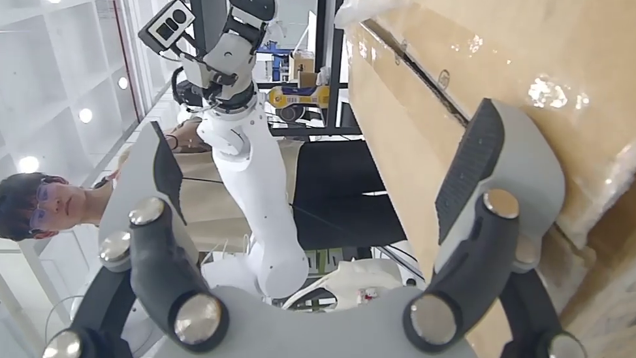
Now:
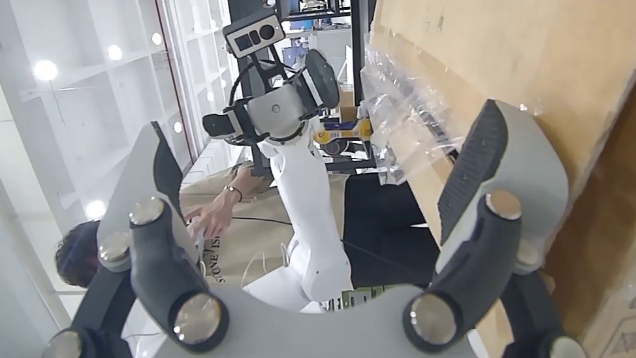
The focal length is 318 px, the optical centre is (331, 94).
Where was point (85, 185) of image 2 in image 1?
[16, 139]
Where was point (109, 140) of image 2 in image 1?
[44, 90]
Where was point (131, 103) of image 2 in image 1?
[70, 52]
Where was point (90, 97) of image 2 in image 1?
[23, 43]
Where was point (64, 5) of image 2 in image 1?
out of view
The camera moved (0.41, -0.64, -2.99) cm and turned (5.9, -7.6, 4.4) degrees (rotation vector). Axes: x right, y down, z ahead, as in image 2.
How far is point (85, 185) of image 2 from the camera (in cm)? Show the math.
In image 1: (16, 139)
Lens distortion: too large to triangulate
Depth by eye ≈ 372.0 cm
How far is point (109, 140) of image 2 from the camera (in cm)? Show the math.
In image 1: (44, 90)
Lens distortion: too large to triangulate
Depth by eye ≈ 413.1 cm
